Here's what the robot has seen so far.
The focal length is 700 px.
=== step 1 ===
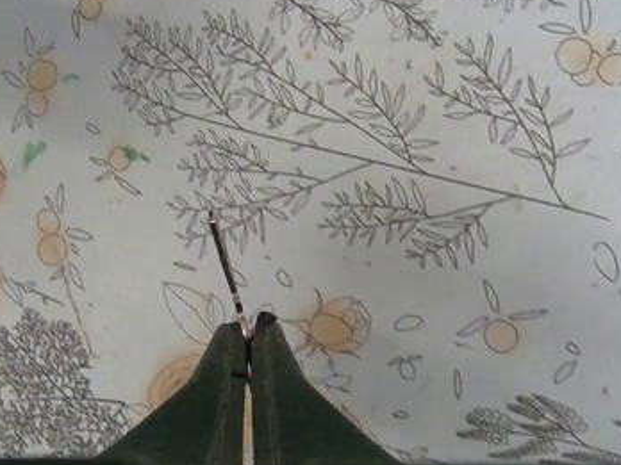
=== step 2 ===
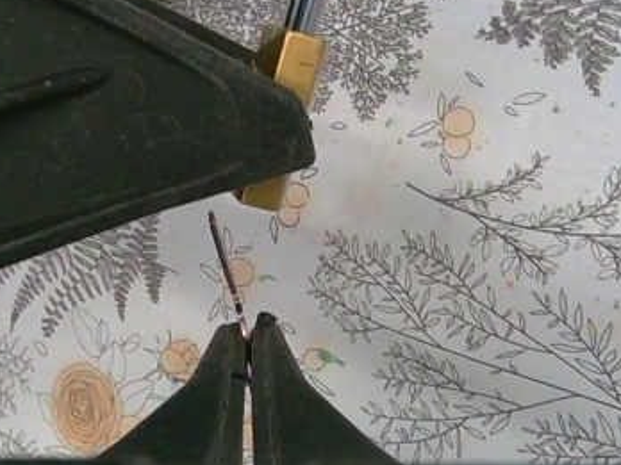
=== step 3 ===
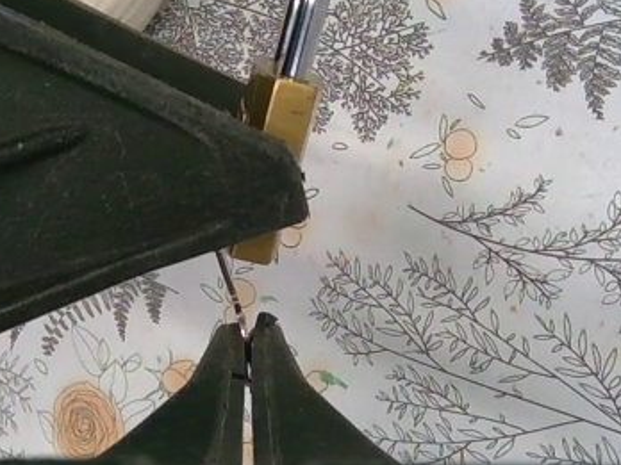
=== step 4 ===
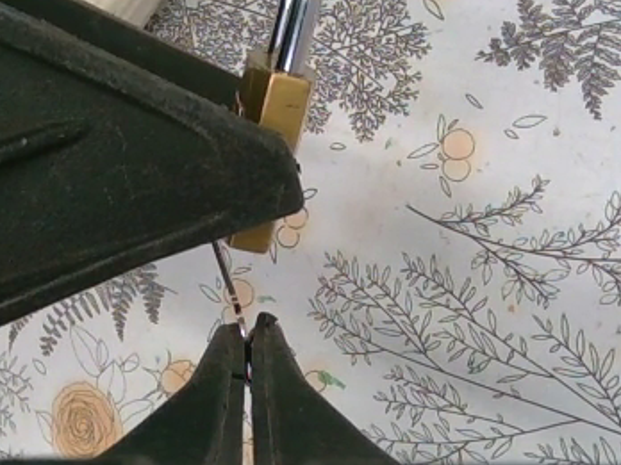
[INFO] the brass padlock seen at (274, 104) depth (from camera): 0.11 metres.
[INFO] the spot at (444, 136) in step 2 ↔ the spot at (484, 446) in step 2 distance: 0.10 metres.
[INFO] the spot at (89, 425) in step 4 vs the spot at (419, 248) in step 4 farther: The spot at (89, 425) in step 4.
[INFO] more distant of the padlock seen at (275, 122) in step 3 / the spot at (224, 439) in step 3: The padlock seen at (275, 122) in step 3.
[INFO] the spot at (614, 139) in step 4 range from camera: 0.21 metres.
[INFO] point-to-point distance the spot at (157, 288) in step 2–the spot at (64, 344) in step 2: 0.06 metres.
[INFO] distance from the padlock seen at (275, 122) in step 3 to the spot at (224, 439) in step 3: 0.05 metres.
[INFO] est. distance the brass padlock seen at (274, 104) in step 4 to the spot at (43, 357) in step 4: 0.23 metres.
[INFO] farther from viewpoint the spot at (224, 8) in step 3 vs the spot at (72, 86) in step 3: The spot at (224, 8) in step 3.
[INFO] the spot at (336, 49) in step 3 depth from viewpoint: 0.24 metres.
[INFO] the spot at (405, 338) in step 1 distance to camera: 0.21 metres.
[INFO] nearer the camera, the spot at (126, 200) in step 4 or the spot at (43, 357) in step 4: The spot at (126, 200) in step 4.
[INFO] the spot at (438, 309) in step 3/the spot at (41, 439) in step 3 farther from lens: The spot at (41, 439) in step 3.
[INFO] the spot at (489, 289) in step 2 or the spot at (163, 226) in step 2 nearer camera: The spot at (489, 289) in step 2.
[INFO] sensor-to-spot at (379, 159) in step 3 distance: 0.24 metres.
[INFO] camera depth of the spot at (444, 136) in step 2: 0.23 metres.
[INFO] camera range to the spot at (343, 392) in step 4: 0.24 metres.
